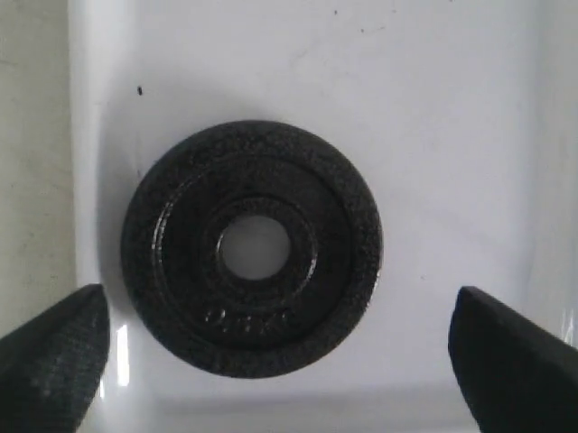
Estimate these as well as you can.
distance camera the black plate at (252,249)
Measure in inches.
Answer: Its depth is about 6in.
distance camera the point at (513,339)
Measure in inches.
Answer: Its depth is about 4in.
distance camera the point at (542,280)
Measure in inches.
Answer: Its depth is about 7in.
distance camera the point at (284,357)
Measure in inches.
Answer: Its depth is about 6in.
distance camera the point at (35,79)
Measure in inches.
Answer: Its depth is about 6in.
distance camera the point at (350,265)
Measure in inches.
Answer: Its depth is about 6in.
